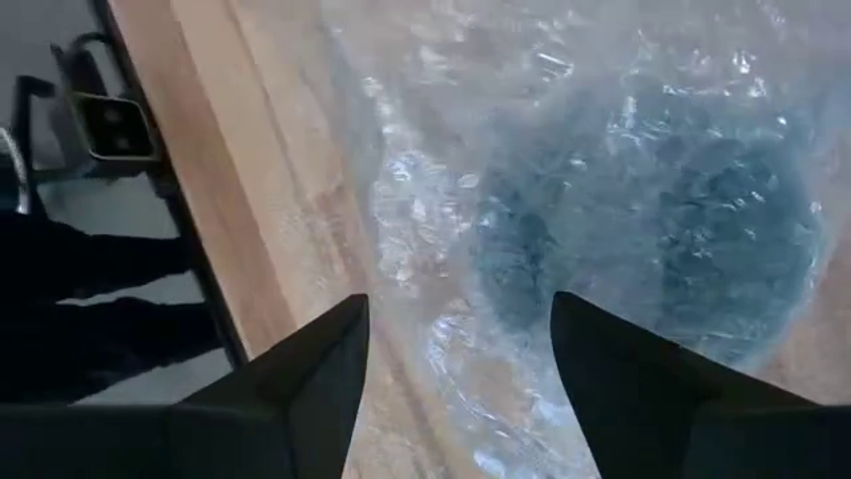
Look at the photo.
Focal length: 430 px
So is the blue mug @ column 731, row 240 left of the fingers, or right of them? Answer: Right.
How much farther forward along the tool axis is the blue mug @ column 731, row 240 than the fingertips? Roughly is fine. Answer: About 8 centimeters.
